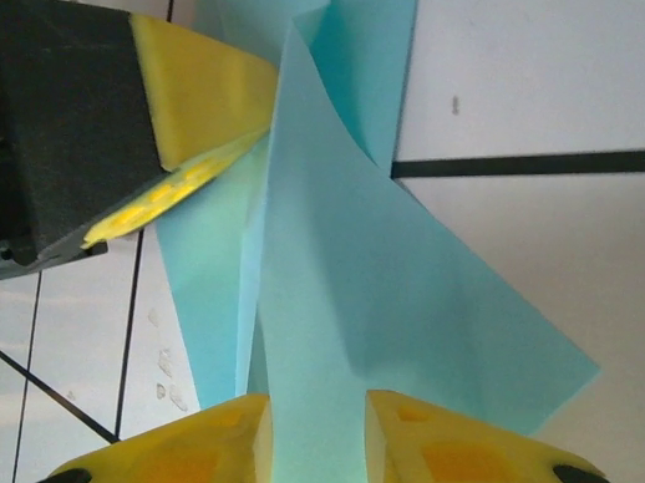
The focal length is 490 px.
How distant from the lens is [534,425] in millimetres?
89

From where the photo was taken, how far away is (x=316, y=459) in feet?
0.39

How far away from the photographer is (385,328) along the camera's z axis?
4.34 inches

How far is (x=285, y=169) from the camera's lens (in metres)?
0.12

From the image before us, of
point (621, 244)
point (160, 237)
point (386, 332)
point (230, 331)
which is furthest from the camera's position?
point (160, 237)

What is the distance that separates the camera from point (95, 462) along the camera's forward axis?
0.216ft

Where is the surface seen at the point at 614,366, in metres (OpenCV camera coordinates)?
(0.048, 0.020, 0.081)

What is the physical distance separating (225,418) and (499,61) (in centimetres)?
8.5

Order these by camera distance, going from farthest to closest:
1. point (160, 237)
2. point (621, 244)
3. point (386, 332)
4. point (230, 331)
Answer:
point (160, 237)
point (230, 331)
point (386, 332)
point (621, 244)

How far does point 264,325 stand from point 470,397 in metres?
0.06

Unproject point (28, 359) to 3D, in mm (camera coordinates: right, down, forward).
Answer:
(-153, 61, 250)

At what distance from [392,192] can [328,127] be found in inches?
0.97

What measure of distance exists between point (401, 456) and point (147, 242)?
0.14 m

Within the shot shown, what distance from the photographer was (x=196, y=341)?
0.16 m

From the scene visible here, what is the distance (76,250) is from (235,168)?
0.05m

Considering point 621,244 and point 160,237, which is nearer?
point 621,244

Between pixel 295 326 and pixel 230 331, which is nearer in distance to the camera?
pixel 295 326

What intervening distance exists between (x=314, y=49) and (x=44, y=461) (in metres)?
0.22

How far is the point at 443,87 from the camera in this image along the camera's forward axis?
0.11m

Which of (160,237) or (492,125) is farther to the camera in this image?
(160,237)

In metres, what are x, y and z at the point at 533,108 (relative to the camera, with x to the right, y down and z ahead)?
(0.040, -0.025, 0.094)

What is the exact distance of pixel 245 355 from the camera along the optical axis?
13.9 centimetres

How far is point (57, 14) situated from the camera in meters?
0.10
